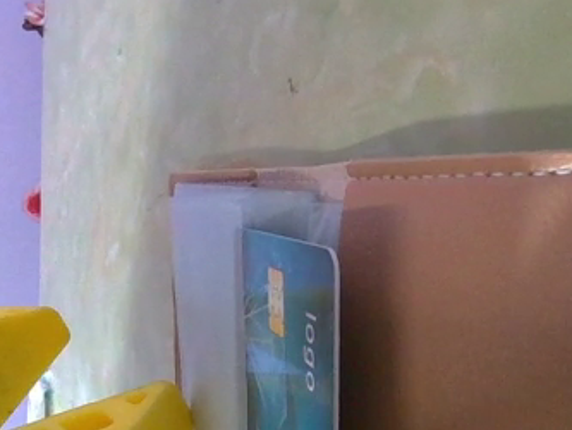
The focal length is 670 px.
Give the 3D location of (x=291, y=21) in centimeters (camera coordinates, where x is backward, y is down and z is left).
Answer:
(-14.9, -4.1, -0.1)

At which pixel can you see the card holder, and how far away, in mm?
(523, 382), 78 mm

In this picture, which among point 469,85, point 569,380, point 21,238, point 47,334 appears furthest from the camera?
point 21,238

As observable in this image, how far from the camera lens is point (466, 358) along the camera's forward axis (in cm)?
8.7

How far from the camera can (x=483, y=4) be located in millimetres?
94

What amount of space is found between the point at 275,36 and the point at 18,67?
22.35 inches

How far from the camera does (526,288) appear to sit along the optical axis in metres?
0.078

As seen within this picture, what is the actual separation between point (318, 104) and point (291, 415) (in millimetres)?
61

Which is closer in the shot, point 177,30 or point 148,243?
point 177,30

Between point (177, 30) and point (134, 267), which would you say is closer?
point (177, 30)

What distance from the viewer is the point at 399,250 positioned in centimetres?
9.9

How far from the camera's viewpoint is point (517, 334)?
0.259ft

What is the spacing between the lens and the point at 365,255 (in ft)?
0.352

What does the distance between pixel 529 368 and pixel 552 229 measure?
0.017 m

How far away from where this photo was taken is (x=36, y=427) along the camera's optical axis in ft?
0.484

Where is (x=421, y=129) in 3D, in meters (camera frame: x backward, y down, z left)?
(-0.104, -0.013, -0.021)

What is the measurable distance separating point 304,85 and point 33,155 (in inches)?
22.47

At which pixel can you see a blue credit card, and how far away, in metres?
[296, 365], 0.111 metres

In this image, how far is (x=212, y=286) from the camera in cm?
15.0
